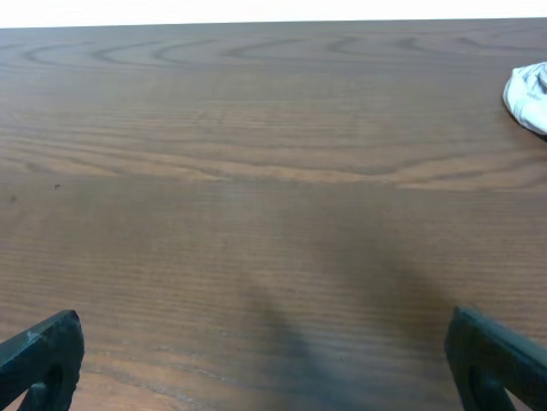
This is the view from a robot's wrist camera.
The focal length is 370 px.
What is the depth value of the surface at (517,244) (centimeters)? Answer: 26.5
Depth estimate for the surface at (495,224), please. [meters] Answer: 0.279
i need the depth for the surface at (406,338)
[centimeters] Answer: 22.4
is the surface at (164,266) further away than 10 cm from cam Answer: Yep
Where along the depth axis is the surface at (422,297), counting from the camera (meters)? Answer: 0.242
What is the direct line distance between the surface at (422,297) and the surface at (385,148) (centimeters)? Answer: 15.1
